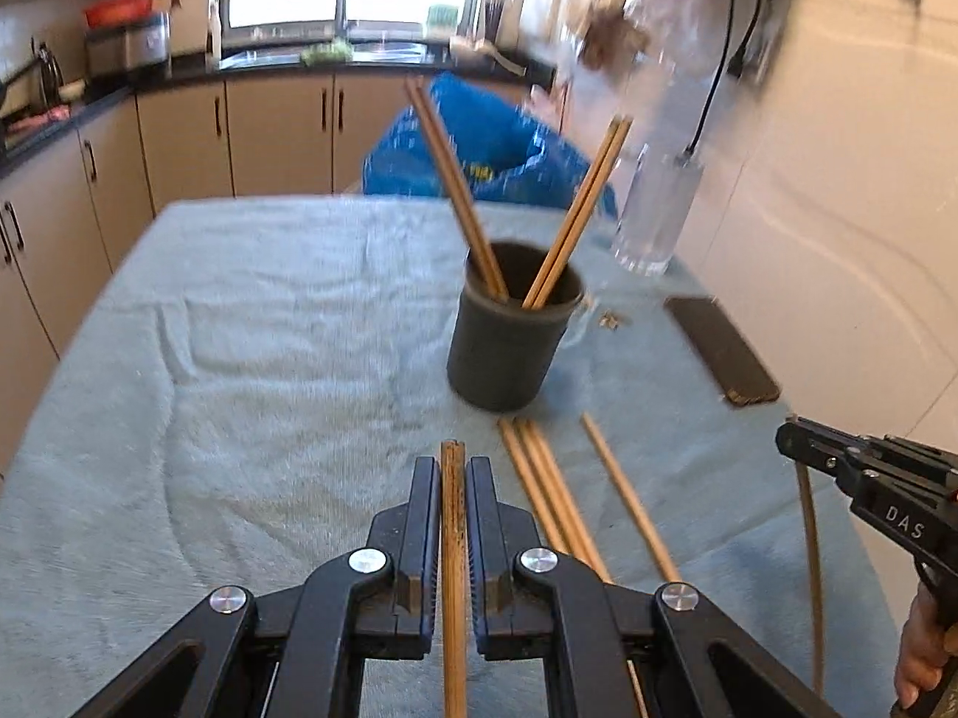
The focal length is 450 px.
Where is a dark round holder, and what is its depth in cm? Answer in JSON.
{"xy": [502, 349], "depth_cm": 29.0}
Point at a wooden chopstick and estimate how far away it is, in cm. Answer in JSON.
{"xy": [453, 529], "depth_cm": 11.3}
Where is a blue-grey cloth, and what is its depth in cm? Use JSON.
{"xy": [248, 392], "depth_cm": 30.9}
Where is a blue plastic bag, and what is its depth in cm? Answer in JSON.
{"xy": [511, 156], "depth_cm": 82.8}
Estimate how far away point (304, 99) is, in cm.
122.8
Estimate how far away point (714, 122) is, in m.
0.591
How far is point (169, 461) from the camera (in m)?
0.254
